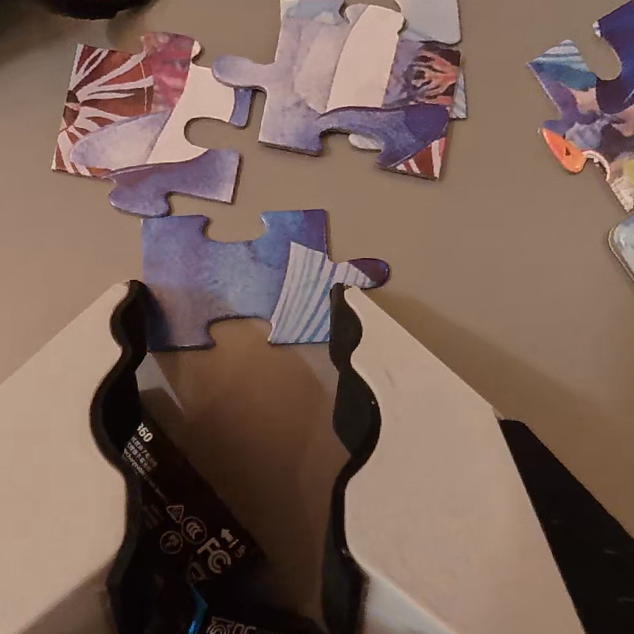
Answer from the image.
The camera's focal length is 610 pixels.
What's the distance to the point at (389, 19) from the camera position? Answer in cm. around 16.6 cm
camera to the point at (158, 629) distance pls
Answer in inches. around 4.8 in
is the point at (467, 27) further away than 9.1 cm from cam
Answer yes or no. yes
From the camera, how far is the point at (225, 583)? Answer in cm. around 13.3 cm
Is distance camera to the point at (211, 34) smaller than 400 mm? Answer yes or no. yes
